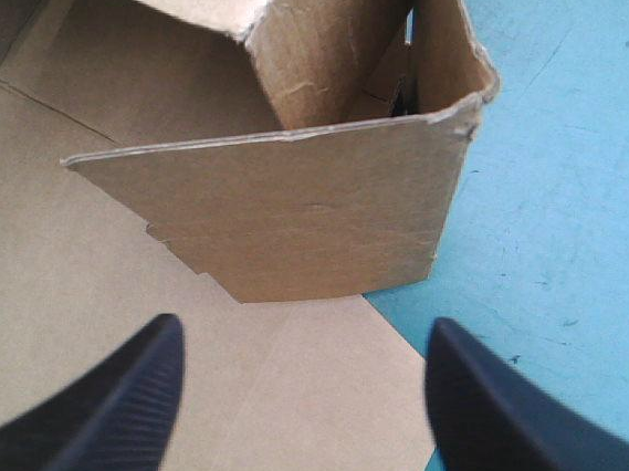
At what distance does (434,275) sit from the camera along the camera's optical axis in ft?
0.98

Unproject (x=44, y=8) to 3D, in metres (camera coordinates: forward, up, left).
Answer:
(0.374, 0.159, 0.189)

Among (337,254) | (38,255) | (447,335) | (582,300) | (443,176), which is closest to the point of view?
(447,335)

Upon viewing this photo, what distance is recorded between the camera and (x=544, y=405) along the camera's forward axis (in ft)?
0.29

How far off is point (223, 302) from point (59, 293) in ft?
0.35

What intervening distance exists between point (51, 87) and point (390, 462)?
0.31 meters

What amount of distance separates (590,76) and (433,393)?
25.3 cm

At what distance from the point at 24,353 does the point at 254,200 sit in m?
0.24

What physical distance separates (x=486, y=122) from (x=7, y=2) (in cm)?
31.9

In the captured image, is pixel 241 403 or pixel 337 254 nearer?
pixel 337 254

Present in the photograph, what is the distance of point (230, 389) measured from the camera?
30.8 centimetres

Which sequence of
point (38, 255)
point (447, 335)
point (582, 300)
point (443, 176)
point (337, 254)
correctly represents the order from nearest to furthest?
point (447, 335), point (443, 176), point (337, 254), point (582, 300), point (38, 255)

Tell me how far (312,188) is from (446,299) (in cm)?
16.2

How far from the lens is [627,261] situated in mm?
284

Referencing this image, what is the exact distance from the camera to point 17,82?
14.38 inches

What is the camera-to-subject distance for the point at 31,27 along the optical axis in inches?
14.68

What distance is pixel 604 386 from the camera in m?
0.28

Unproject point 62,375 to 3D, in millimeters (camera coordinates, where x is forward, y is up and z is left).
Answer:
(328, -83, 150)

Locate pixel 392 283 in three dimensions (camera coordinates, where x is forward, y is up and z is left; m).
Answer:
(0.288, -0.025, -0.041)

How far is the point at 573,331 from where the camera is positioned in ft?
0.93

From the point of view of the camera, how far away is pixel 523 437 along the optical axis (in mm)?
78

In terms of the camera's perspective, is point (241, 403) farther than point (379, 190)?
Yes
